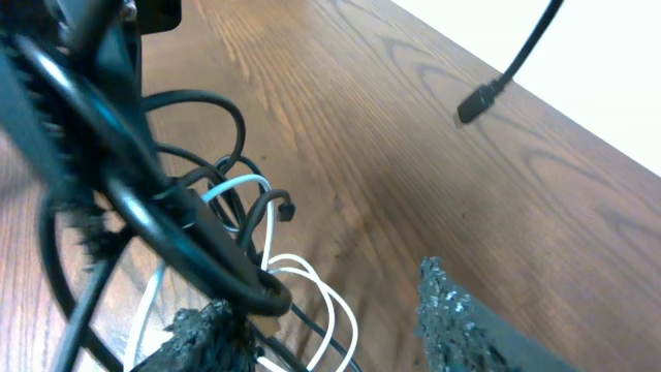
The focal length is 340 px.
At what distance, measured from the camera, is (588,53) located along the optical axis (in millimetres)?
402

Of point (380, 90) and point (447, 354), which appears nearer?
point (447, 354)

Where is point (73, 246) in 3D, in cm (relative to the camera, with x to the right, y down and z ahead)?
(-24.5, 6.0, 32.0)

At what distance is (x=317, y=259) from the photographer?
0.314 meters

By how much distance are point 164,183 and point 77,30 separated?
0.105 ft

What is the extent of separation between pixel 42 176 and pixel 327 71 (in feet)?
1.568

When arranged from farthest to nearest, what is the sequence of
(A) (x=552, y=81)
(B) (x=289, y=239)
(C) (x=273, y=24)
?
(C) (x=273, y=24) > (A) (x=552, y=81) > (B) (x=289, y=239)

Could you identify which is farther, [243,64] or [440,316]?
[243,64]

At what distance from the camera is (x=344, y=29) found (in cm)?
58.7

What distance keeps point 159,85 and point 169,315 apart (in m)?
0.343

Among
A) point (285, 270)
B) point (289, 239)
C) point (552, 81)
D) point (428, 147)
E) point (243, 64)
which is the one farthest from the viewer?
point (243, 64)

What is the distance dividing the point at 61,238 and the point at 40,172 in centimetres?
34.1

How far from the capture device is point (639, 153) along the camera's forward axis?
0.394 meters

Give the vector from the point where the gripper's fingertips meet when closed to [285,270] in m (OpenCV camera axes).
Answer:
(-0.038, 0.043, 0.210)

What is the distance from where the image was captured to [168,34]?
1.876 feet

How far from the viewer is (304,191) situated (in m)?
0.363

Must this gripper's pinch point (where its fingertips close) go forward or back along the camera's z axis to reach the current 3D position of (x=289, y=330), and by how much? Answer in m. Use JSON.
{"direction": "forward", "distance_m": 0.180}

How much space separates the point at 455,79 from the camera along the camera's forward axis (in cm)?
49.8

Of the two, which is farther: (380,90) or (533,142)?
(380,90)

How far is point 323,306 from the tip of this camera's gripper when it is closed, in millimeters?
205

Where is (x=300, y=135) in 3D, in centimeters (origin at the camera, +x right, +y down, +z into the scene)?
(-3.4, -6.0, 41.8)

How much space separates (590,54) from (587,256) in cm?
25.1

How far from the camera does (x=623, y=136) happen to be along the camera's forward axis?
0.403 meters

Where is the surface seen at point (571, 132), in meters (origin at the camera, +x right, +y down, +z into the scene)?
(0.314, -0.066, 0.427)

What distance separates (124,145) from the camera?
0.212 feet

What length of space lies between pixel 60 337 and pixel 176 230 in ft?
0.965

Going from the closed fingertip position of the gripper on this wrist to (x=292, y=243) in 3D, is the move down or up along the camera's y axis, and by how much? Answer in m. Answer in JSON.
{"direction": "down", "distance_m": 0.022}
